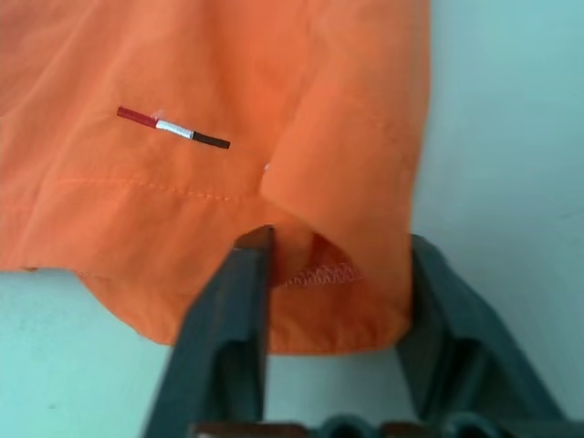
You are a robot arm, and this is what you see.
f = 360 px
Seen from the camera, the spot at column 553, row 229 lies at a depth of 9.4 cm.
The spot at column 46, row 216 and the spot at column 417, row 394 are 11.1 cm apart.
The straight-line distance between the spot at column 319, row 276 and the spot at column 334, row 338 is 1.6 cm.
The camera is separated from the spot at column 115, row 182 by 10.6 cm.
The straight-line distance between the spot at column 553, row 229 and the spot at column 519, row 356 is 4.7 cm.
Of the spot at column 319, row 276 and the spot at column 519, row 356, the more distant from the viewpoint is the spot at column 319, row 276.
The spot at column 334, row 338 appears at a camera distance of 9.3 cm.
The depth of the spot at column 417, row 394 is 7.5 cm.
